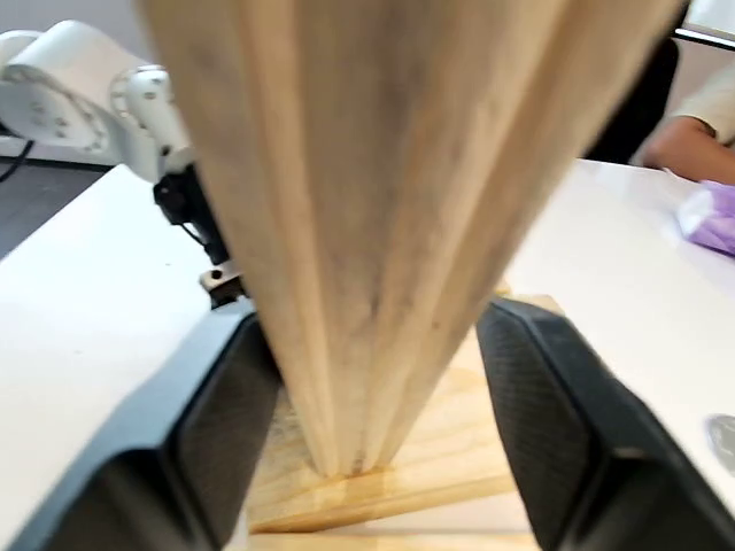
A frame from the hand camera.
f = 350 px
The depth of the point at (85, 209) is 33.6 cm.
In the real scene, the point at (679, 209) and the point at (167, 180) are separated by 62.5 cm, point to point.
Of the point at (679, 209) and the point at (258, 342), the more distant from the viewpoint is the point at (679, 209).
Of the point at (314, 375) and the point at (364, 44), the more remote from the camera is the point at (314, 375).
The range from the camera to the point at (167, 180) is 23.1 cm.
